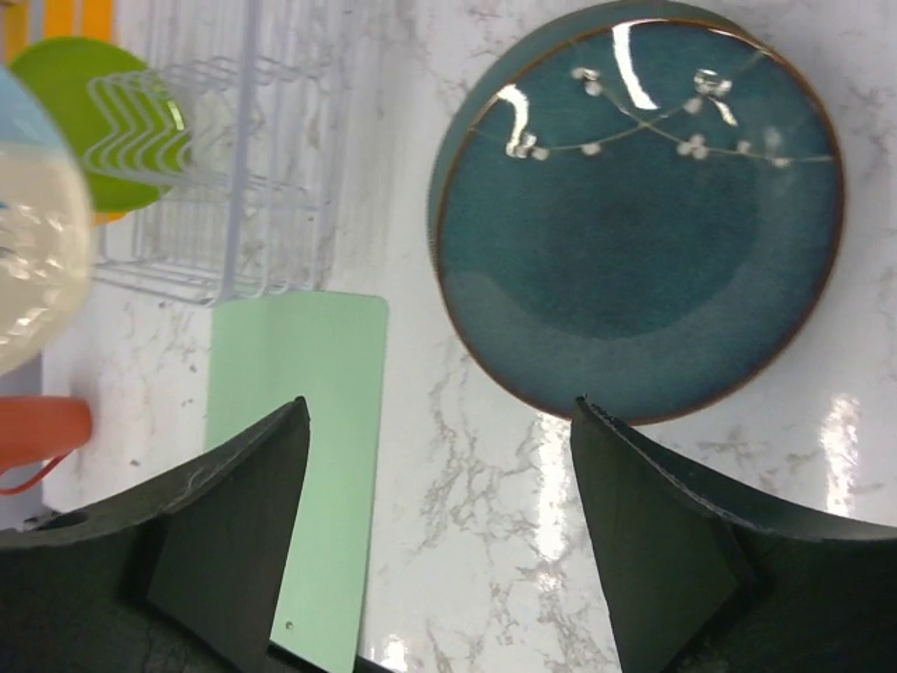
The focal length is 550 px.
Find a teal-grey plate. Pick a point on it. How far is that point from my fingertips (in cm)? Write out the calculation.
Where the fingertips would meet: at (438, 414), depth ≈ 14.9 cm
Teal-grey plate: at (637, 189), depth ≈ 30.3 cm
Ahead = object depth - fingertip depth = 30.3 - 14.9 = 15.4 cm
Right of the fingertips ≈ 10.8 cm
Down from the fingertips ≈ -10.3 cm
Distance = sqrt(ahead^2 + right^2 + down^2) = sqrt(15.4^2 + 10.8^2 + (-10.3)^2) = 21.4 cm
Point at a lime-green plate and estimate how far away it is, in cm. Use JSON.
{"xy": [58, 69], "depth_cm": 46.9}
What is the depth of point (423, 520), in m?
0.407
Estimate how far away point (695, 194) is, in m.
0.285
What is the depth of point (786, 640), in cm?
6.0
